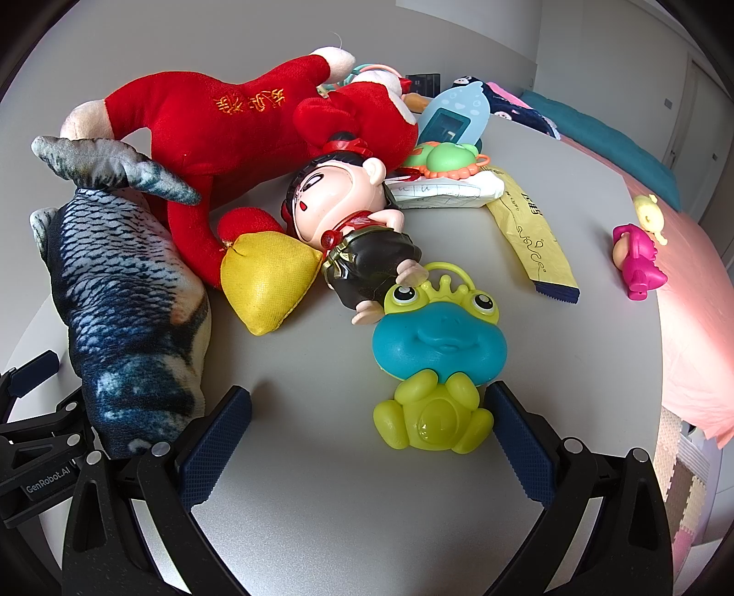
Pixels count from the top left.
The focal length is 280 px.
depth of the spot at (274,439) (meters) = 0.102
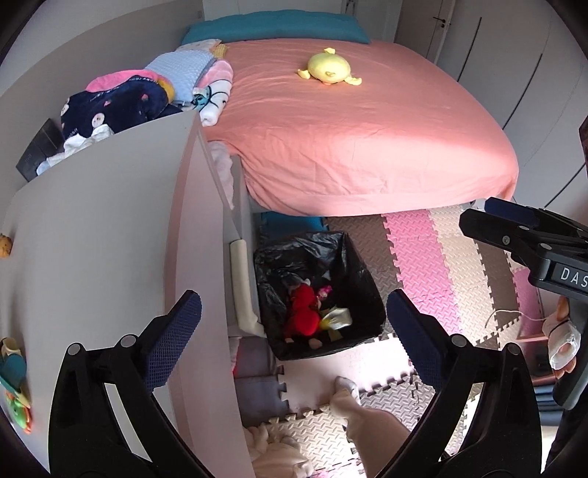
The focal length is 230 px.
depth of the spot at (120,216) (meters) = 0.149
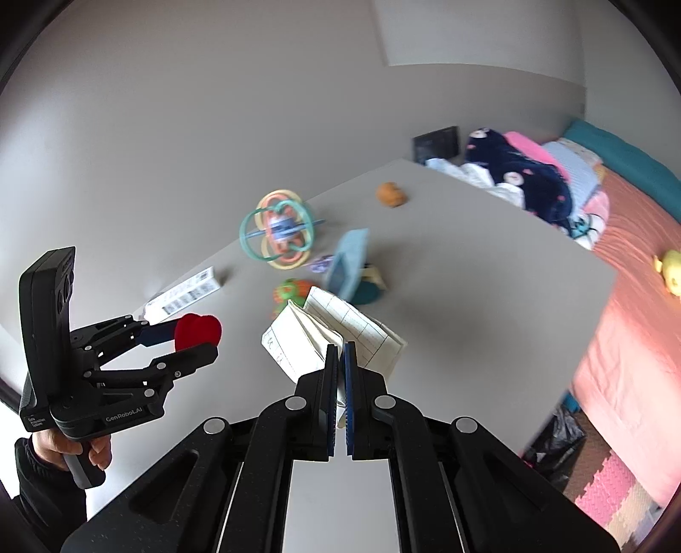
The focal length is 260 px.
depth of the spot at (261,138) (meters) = 0.365
